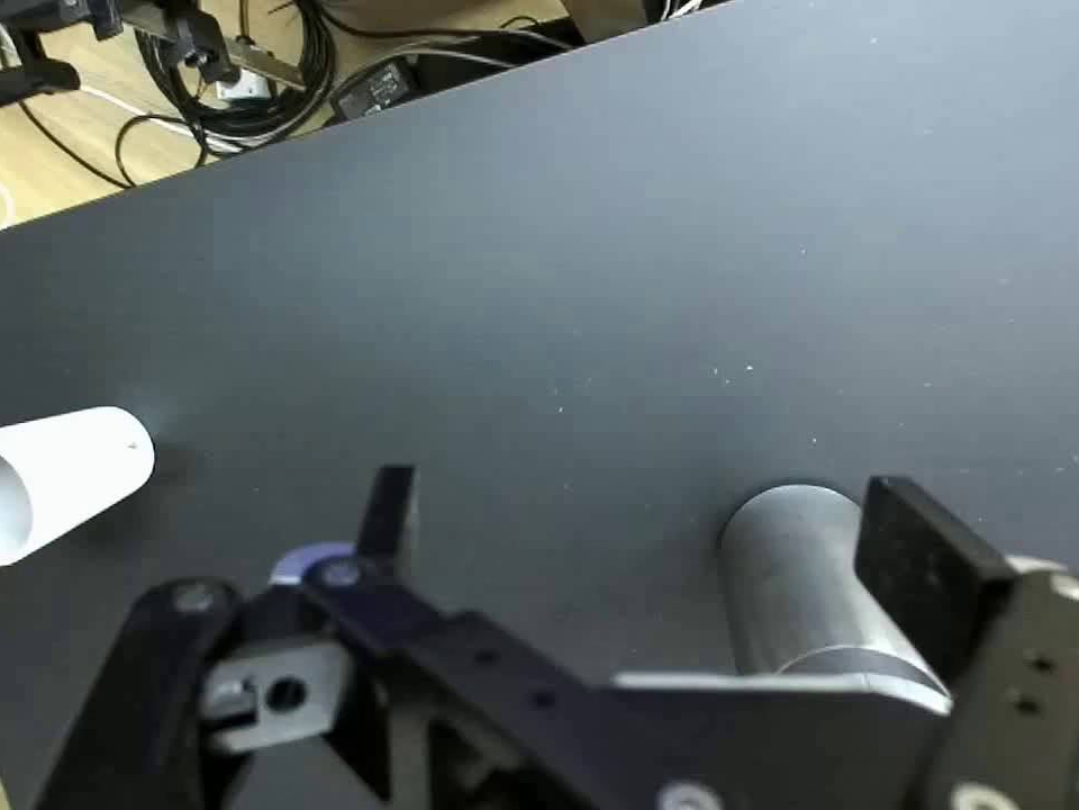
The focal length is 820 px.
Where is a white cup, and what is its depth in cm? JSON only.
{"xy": [39, 484], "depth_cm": 51.7}
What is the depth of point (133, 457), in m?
0.597
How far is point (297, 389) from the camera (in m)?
0.574
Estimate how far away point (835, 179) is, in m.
0.469
